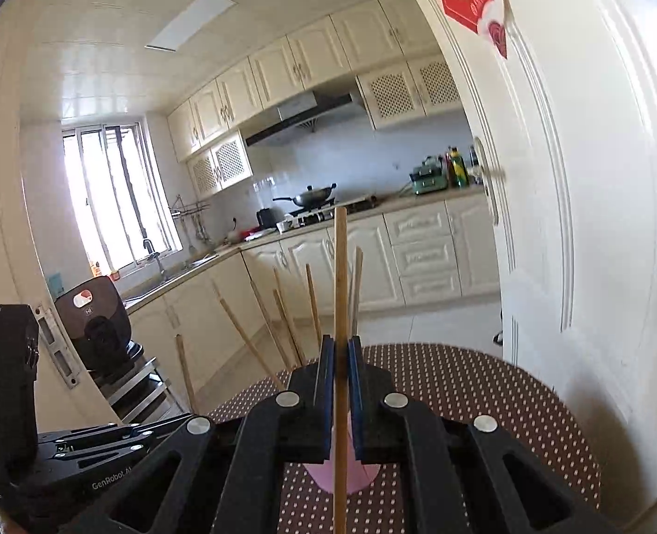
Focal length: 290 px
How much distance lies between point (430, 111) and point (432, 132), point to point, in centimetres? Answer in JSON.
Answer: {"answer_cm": 29}
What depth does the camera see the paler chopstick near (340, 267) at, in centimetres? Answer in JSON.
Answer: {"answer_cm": 14}
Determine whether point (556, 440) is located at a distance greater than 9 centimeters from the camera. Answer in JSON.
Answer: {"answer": true}
